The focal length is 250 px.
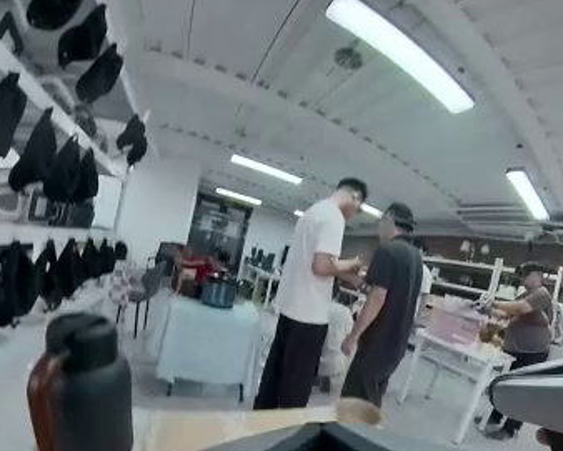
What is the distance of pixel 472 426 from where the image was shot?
4.571ft

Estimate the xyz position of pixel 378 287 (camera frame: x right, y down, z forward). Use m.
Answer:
(0.455, 0.275, 1.091)

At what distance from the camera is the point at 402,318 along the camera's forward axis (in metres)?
1.057

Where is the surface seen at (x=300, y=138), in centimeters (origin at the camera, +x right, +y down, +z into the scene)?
(26.5, -130.0, 384.1)

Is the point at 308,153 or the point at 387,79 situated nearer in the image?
the point at 387,79

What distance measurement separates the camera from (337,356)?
186.1 cm

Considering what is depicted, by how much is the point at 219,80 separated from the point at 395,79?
1.785 meters

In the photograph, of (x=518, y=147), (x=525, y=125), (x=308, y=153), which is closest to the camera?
(x=525, y=125)

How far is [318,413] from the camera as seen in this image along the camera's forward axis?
1.578 feet

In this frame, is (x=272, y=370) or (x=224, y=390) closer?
(x=272, y=370)

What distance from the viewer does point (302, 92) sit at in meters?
2.799

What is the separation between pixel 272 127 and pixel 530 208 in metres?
3.580

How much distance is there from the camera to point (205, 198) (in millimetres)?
5759

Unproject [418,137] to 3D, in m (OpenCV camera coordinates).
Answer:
(1.596, -1.143, 2.831)

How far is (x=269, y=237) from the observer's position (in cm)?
619.5

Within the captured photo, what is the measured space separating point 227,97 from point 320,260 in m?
2.796

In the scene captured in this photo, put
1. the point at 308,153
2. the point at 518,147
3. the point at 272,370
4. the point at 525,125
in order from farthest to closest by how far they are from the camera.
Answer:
the point at 308,153 > the point at 518,147 > the point at 525,125 > the point at 272,370

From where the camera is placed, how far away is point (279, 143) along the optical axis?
416.1 centimetres

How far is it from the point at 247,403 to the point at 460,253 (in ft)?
14.545

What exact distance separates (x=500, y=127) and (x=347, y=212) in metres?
2.026

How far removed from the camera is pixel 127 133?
1593mm

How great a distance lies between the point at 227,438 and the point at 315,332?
958 millimetres

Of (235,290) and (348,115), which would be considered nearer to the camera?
(235,290)
